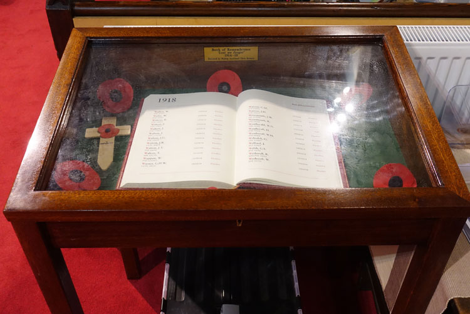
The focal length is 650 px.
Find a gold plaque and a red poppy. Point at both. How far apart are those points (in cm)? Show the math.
Gold plaque: pixel (230, 53), depth ≈ 150.1 cm
Red poppy: pixel (76, 176), depth ≈ 122.5 cm
Difference in the image plane ≈ 39.6 cm
Depth difference = 150.1 - 122.5 = 27.6 cm
Total distance = √(difference in the image plane² + depth difference²) = √(39.6² + 27.6²) = 48.3 cm
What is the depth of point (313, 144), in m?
1.34
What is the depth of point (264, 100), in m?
1.44
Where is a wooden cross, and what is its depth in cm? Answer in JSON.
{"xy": [106, 139], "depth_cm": 135.0}
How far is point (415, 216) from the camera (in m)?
1.16
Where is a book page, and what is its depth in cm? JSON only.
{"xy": [182, 141], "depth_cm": 133.1}
